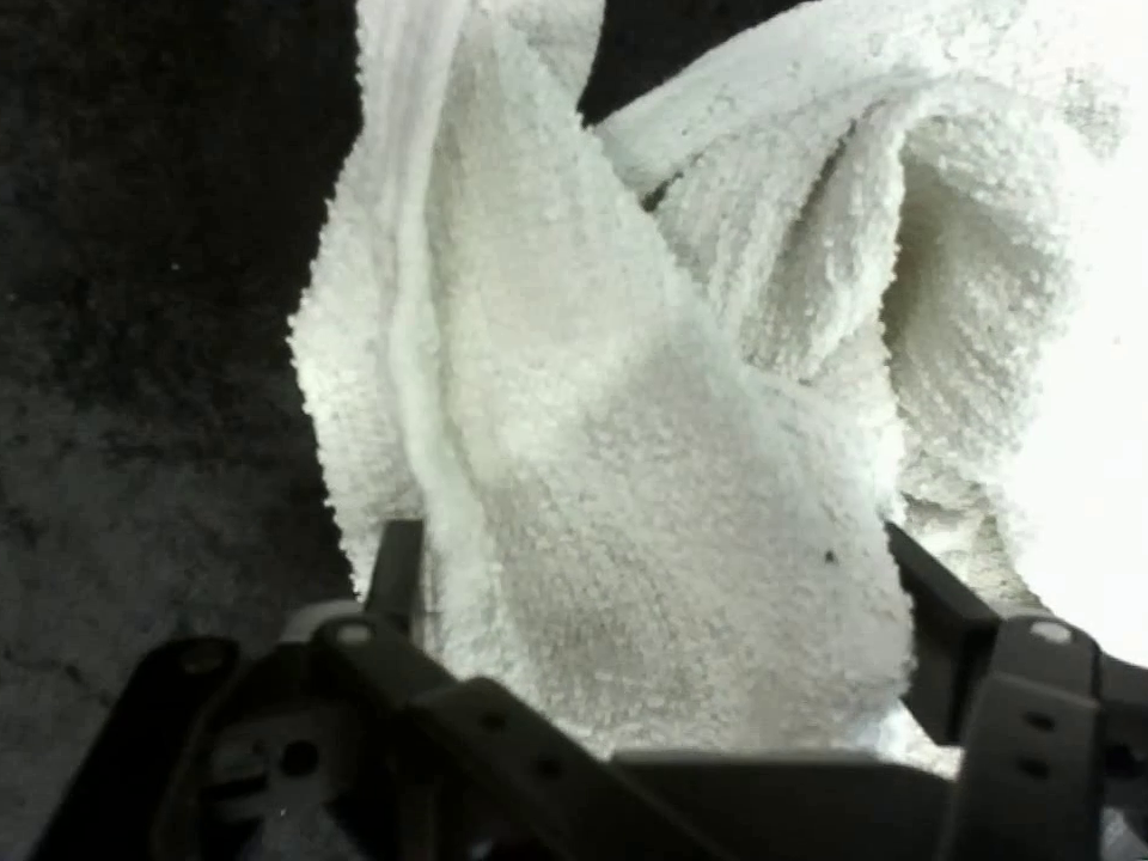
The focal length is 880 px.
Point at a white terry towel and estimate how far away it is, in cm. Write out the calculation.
Pixel: (649, 392)
Edges: (298, 376), (1084, 376)
Size in pixels = 1084 - 298 = 786 px
Actual size ~ 13.6 cm
Depth = focal length * actual size / size in pixels = 880 * 13.6 / 786 = 15.2 cm
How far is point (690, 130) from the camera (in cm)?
15.9
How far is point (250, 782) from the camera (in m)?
0.110
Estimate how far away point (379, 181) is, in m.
0.150
